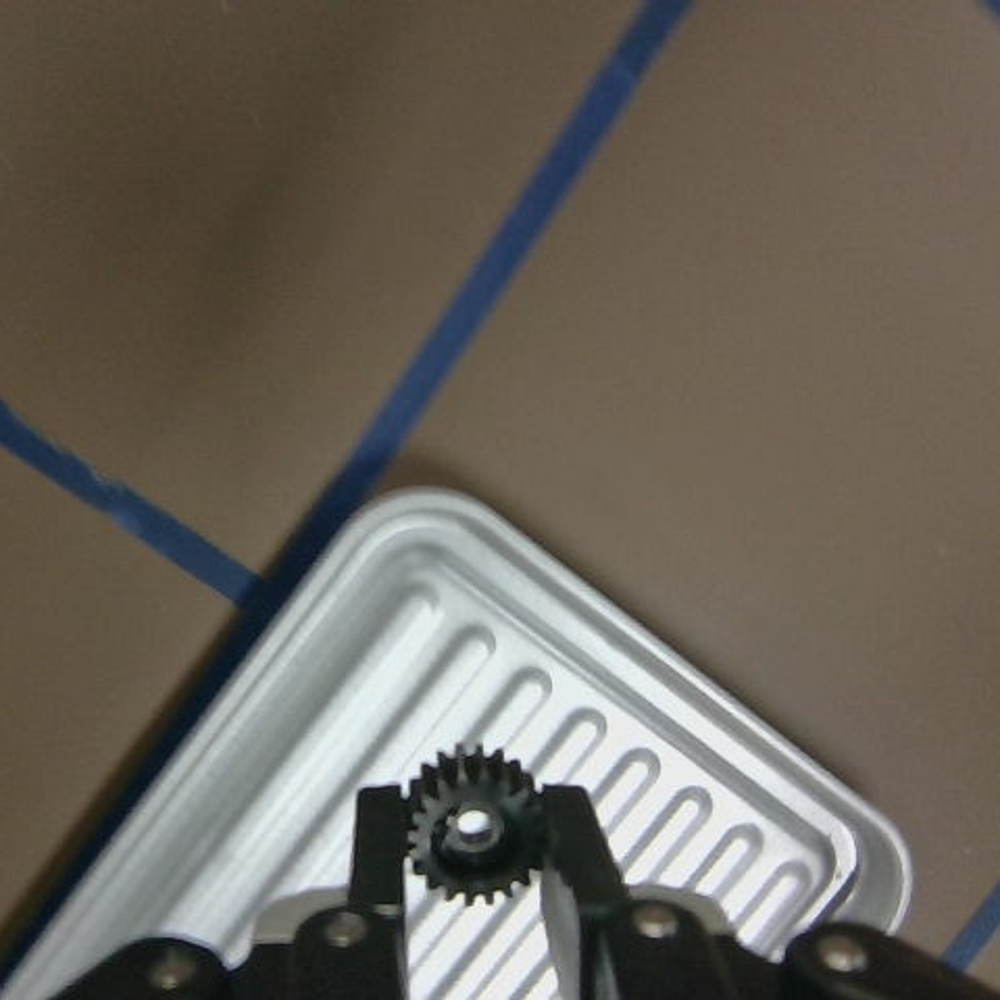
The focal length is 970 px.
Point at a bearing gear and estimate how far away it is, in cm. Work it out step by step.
Position in the image: (476, 821)
Edge pixels: (476, 748), (476, 896)
Span in pixels = 896 - 748 = 148 px
True span: about 2.2 cm
Depth = focal length * true span / span in pixels = 970 * 2.2 / 148 = 14.4 cm
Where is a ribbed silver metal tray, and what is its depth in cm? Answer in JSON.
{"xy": [434, 634], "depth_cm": 26.1}
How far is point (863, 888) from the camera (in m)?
0.283
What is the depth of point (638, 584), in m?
0.265
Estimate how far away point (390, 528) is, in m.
0.252
